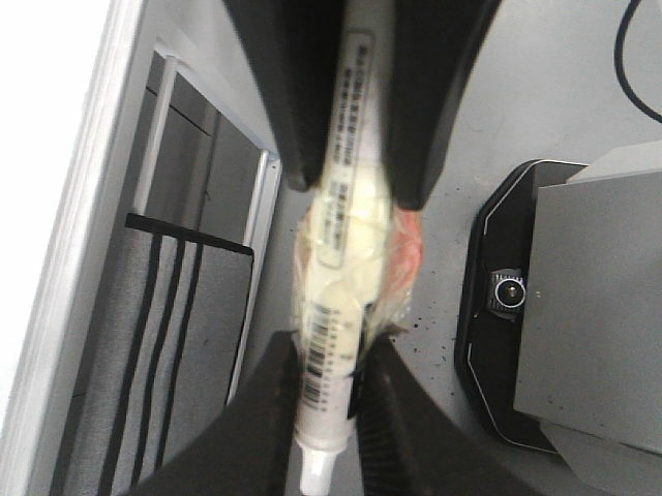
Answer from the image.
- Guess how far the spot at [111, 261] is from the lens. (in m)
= 0.386
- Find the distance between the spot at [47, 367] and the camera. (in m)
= 0.284
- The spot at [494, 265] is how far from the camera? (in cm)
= 91.1
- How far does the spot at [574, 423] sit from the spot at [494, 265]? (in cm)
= 32.0
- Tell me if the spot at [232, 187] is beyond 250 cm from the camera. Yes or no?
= No
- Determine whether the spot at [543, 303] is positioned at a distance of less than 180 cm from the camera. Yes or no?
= Yes
